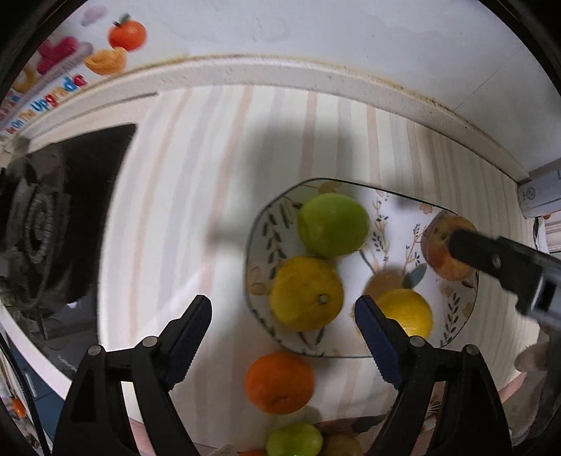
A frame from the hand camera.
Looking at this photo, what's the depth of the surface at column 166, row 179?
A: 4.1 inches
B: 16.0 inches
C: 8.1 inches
C
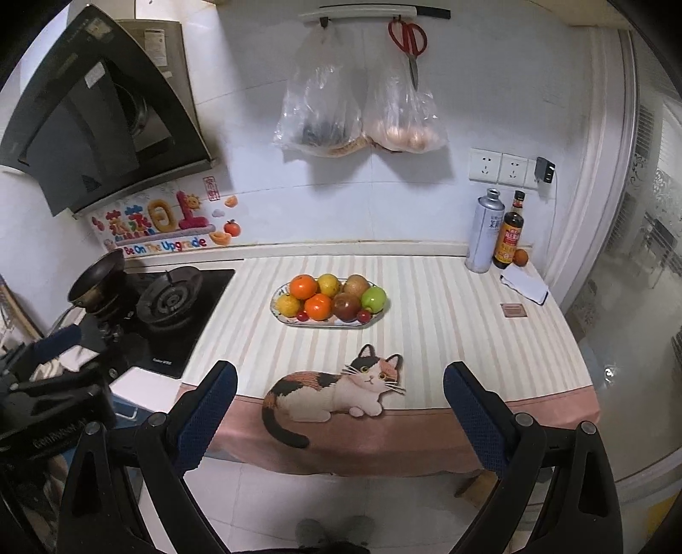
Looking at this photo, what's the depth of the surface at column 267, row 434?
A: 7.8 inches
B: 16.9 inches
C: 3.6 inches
B
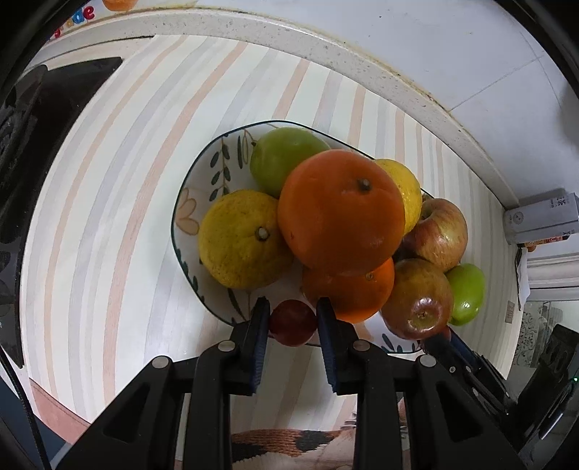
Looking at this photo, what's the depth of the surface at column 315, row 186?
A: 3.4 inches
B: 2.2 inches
A
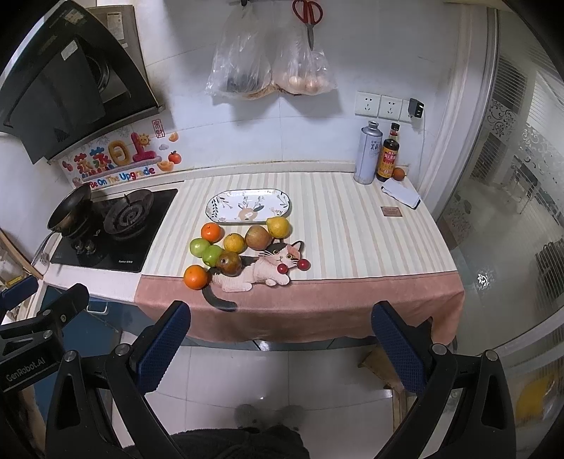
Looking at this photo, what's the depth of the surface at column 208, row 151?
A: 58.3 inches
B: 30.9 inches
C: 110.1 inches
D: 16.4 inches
B
